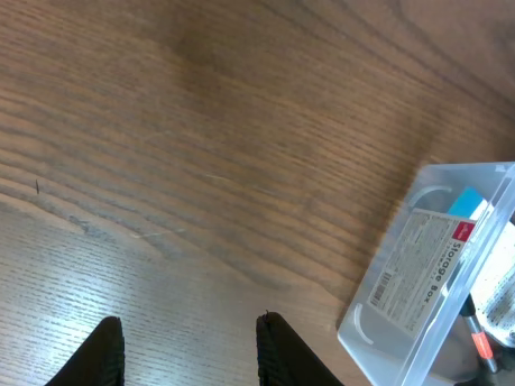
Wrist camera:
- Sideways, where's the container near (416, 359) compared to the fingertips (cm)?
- right: 12.1cm
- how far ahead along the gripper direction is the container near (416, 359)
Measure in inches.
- 3.0in
